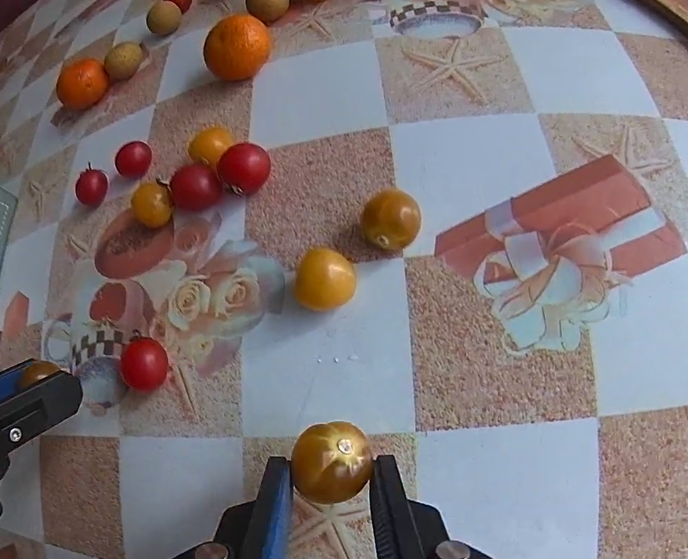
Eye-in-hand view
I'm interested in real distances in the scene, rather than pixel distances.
straight-line distance the spot at (667, 199) to the spot at (115, 163):
25.9 centimeters
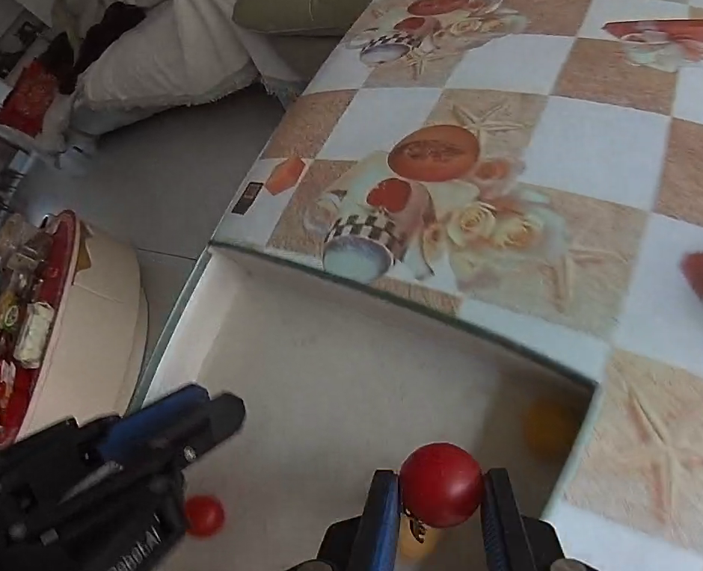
straight-line distance the spot at (249, 31) to the spot at (232, 84):
28.5 centimeters
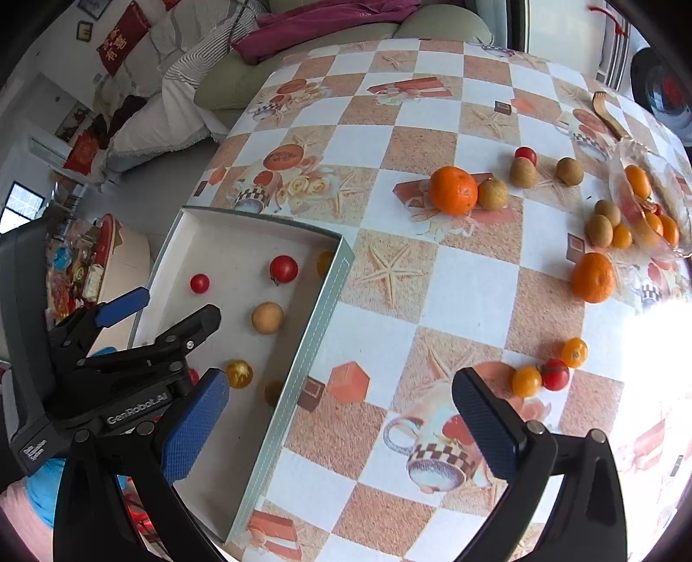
straight-line distance the spot at (540, 356) to the spot at (277, 91):
46.8 centimeters
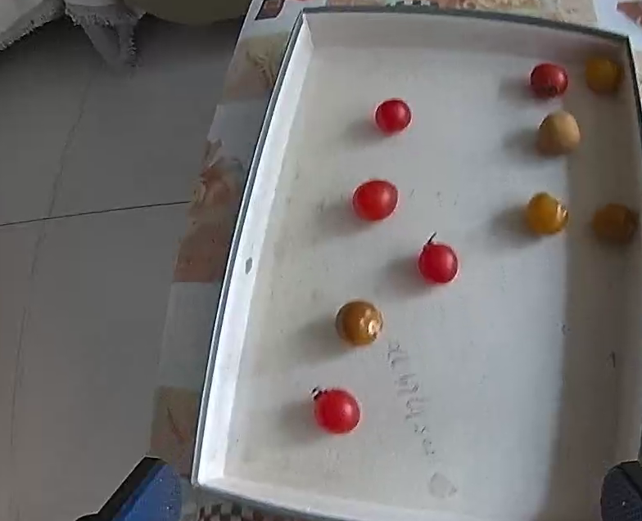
straight-line distance the spot at (565, 155) to the spot at (346, 227):
13.2 centimeters
